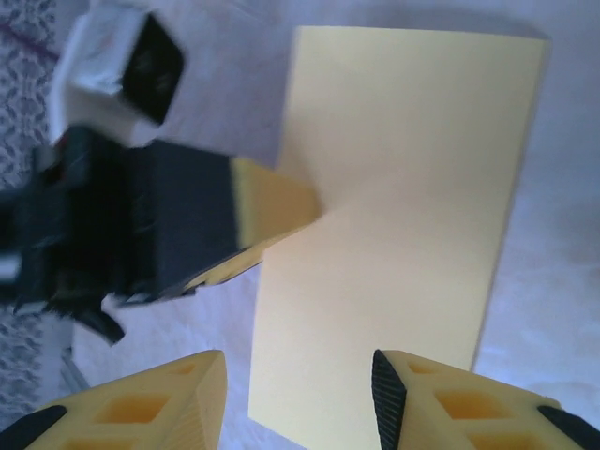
Compute the depth of the spot at pixel [241, 241] in camera coordinates. Reply in plain English.
Answer:
Somewhere near 135 millimeters.
What distance is the spot at pixel [543, 227] from the camera at? Reply in plain English.
Answer:
I'd estimate 134 millimeters.
Can you tell if the spot at pixel [570, 32] is closer to the camera than the spot at pixel [112, 394]? Yes or no?
Answer:
No
depth of the spot at pixel [578, 282]
Reply in plain English.
Answer:
That's 126 millimeters.
